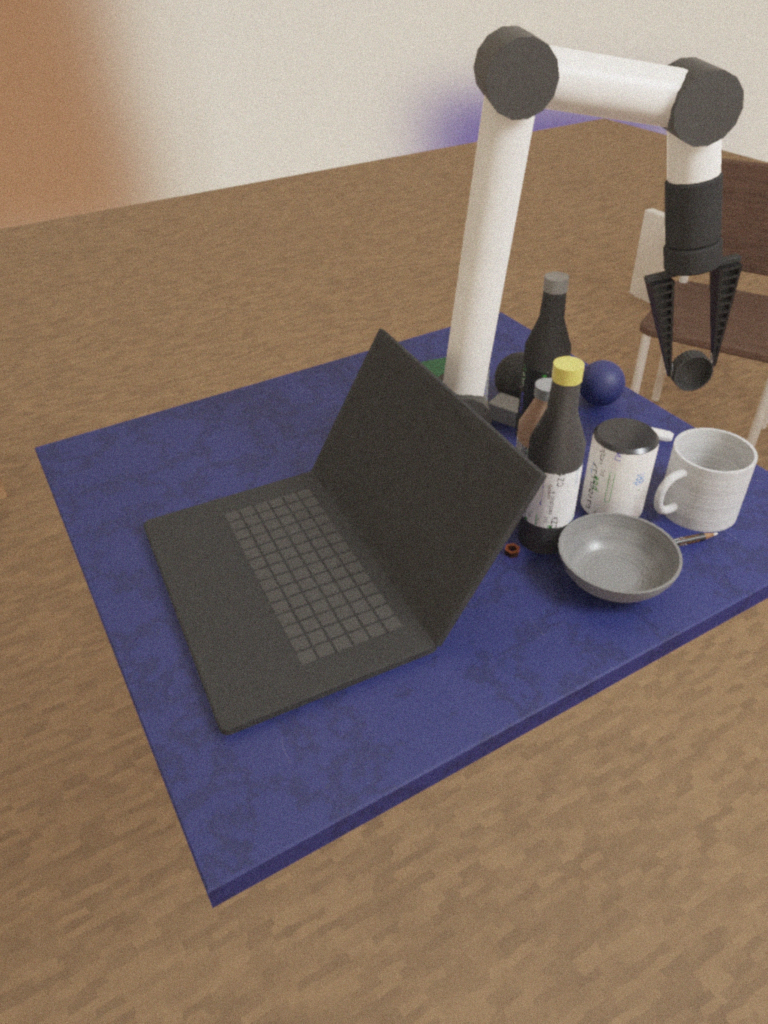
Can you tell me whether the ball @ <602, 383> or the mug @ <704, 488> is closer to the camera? The mug
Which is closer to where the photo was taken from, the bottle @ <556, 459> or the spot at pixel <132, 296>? The bottle @ <556, 459>
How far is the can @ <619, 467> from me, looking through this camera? Around 85.8 cm
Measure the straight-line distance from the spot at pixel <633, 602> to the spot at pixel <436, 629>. Around 22.4 cm
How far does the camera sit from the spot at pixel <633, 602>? Around 81.4 cm
